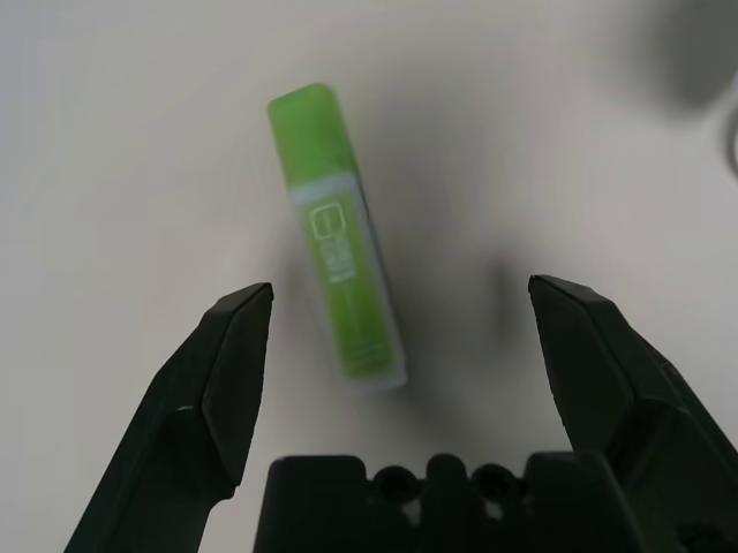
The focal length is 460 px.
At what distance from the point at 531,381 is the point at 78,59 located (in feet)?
0.704

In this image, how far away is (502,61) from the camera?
14.9 centimetres

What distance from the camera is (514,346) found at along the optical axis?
149 millimetres

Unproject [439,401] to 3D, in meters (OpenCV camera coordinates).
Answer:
(0.024, 0.041, 0.154)

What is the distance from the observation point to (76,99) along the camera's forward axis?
0.606 ft

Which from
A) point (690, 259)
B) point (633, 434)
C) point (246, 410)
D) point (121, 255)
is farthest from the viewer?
point (121, 255)

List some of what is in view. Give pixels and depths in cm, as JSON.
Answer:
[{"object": "stick", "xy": [334, 237], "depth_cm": 15.5}]

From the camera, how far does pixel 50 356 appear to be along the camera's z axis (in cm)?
18.9

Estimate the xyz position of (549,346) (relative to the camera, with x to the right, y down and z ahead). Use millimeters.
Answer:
(44, 16, 111)

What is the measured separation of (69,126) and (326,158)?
0.115 meters

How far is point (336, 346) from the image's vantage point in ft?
0.522

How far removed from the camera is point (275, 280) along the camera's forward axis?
0.167 metres

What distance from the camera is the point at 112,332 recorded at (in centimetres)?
18.3

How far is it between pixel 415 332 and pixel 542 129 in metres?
0.079

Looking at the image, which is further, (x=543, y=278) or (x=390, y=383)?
(x=390, y=383)

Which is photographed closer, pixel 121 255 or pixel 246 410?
pixel 246 410

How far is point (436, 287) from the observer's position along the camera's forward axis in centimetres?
15.4
